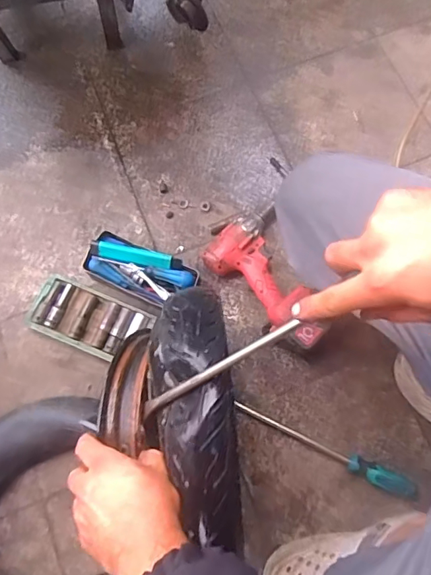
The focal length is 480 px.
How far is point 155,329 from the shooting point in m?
0.574

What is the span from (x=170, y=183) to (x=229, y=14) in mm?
410

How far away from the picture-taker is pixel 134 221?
0.906 metres

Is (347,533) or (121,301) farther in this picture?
(121,301)

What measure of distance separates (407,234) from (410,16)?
0.924 m

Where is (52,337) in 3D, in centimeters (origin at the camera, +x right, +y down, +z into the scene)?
(-27.4, 8.1, 84.3)

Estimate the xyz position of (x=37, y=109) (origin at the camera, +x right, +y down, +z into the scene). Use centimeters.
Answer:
(-35.1, -35.5, 95.3)

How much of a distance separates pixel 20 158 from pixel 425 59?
2.815 feet

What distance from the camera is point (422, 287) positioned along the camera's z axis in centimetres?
32.0

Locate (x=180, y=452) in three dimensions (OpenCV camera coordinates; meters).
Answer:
(-0.033, 0.160, 0.492)

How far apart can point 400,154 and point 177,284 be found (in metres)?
0.517

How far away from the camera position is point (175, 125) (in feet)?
3.090

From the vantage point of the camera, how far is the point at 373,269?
0.331 m

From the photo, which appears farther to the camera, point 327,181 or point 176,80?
point 176,80

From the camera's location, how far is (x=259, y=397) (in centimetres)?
82.9

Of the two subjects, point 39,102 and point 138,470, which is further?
point 39,102

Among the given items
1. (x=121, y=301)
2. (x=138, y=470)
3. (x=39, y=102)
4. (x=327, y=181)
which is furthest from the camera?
(x=39, y=102)

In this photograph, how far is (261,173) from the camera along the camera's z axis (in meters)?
0.924

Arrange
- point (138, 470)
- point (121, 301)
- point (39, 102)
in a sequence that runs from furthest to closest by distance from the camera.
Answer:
point (39, 102), point (121, 301), point (138, 470)

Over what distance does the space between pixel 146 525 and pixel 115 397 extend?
19.1 cm

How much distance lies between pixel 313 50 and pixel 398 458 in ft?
2.645

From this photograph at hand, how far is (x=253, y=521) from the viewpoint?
2.622ft

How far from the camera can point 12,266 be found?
0.895 metres
